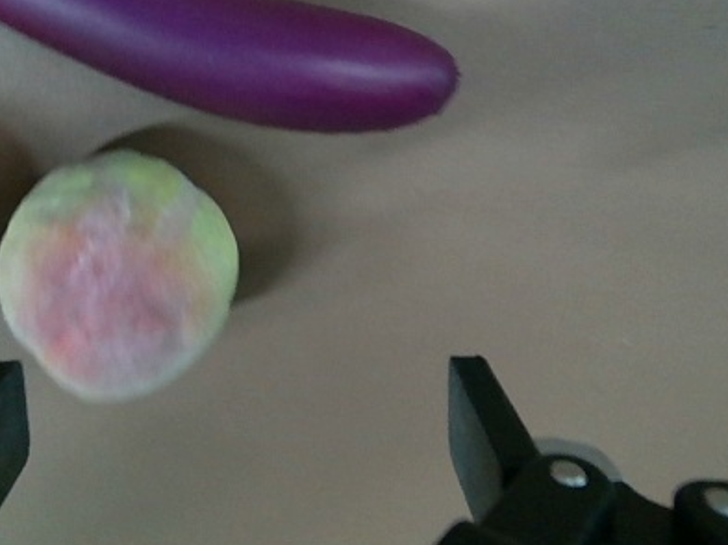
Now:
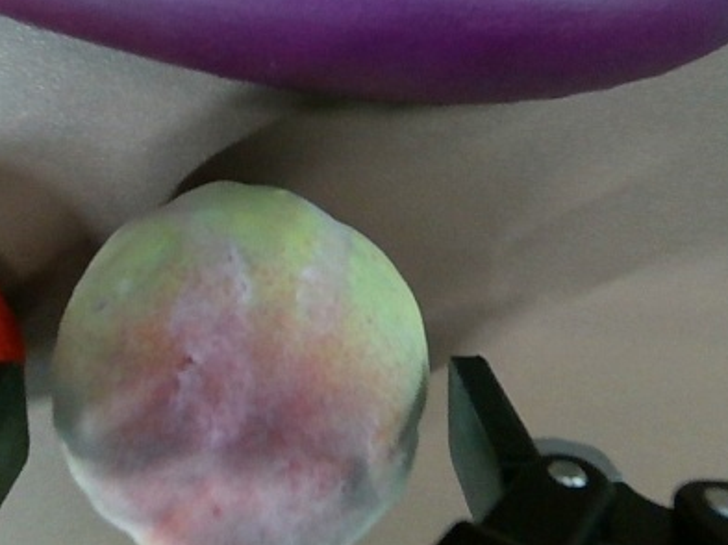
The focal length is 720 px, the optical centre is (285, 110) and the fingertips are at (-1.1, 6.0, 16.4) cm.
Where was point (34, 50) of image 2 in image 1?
[17, 44]
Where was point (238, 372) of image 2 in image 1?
[113, 260]
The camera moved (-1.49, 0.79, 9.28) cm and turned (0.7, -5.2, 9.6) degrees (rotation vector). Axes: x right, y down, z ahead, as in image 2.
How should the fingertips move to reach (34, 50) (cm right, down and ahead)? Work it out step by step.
Same point in image 1: (17, 44)
Lens distortion: small
Corrected for the turn = (17, 44) rotated by (-0.7, 5.2, -9.6) degrees = (83, 94)
Disparity in x = 83 - 34 = 49 px
Pixels from centre = 83 - 285 = -202 px
Depth = (focal length * move right - pixels from centre * move ahead) / disparity = (720 * (-1.49) - (-202) * 9.28) / 49 = (-1072.8 - (-1874.56)) / 49 = 801.76 / 49 = 16.4 cm
Right of the camera = (x - centre x) * depth / focal length = (34 - 285) * 16.4 / 720 = -5.7 cm
Down from the camera = (y - centre y) * depth / focal length = (50 - 110) * 16.4 / 720 = -1.4 cm
From the fingertips = (right, down, depth) - fingertips = (-5.7, -1.4, 16.4) - (-1.1, 6.0, 16.4) = (-4.6, -7.4, 0.0) cm
Between the fingers? no
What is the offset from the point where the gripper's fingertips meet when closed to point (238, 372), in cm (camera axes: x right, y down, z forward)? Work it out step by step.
Same point in image 1: (113, 260)
Lens distortion: small
Corrected for the turn = (113, 260) rotated by (-0.7, 5.2, -9.6) degrees = (208, 288)
Disparity in y = 288 - 372 = -84 px
Pixels from centre = 288 - 110 = 178 px
Depth = (focal length * move down - pixels from centre * move ahead) / disparity = (720 * 0.79 - 178 * 9.28) / (-84) = (568.8 - 1651.84) / (-84) = -1083.04 / (-84) = 12.9 cm
Right of the camera = (x - centre x) * depth / focal length = (238 - 285) * 12.9 / 720 = -0.8 cm
Down from the camera = (y - centre y) * depth / focal length = (372 - 110) * 12.9 / 720 = 4.7 cm
From the fingertips = (right, down, depth) - fingertips = (-0.8, 4.7, 12.9) - (-1.1, 6.0, 16.4) = (0.3, -1.3, -3.5) cm
Between the fingers? maybe
